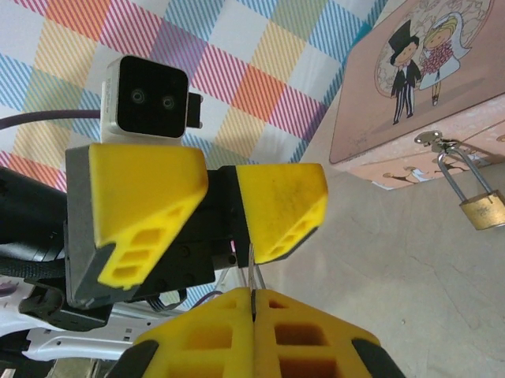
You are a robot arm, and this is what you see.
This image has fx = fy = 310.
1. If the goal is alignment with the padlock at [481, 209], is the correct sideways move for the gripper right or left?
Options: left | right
right
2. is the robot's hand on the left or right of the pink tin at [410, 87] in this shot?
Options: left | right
left
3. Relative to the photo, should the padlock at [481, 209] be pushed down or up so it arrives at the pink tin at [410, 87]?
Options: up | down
up
